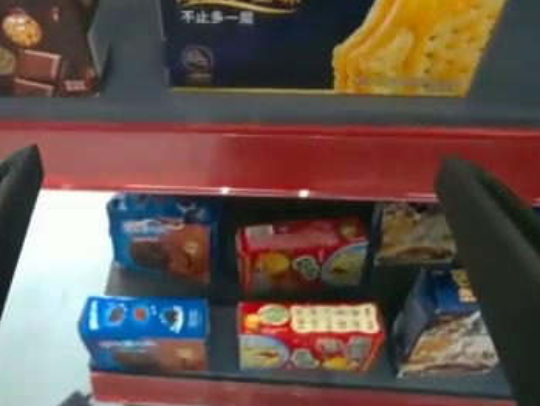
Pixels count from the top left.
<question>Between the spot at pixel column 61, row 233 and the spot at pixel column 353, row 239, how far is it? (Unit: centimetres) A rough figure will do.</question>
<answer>Straight line: 98 centimeters.</answer>
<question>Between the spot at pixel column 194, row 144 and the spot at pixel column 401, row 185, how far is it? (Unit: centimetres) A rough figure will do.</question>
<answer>Straight line: 11 centimeters.</answer>
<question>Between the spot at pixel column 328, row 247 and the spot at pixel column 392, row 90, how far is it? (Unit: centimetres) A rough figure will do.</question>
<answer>Straight line: 32 centimeters.</answer>
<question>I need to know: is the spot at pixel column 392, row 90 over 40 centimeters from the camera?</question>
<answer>No</answer>
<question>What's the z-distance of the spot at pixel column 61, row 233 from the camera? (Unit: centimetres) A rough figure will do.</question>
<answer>Close to 130 centimeters.</answer>
